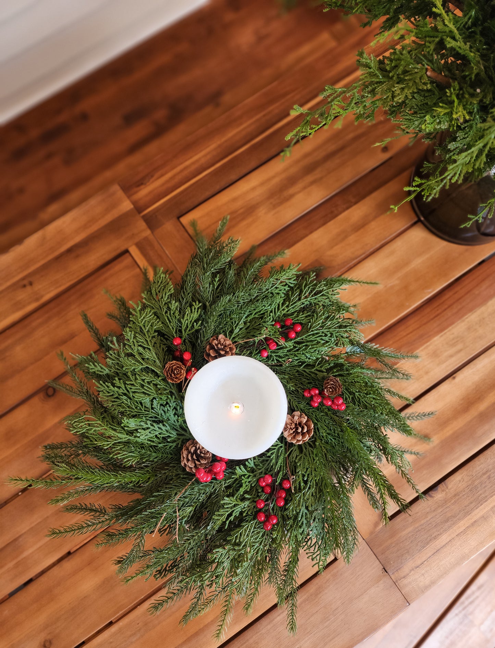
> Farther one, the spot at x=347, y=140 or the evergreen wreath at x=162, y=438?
It's the spot at x=347, y=140.
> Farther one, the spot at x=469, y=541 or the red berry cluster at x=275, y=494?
It's the spot at x=469, y=541.
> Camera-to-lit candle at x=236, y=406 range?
The camera is 52.9cm from the lit candle at x=236, y=406.
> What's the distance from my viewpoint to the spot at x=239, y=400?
Somewhere near 53.6cm.
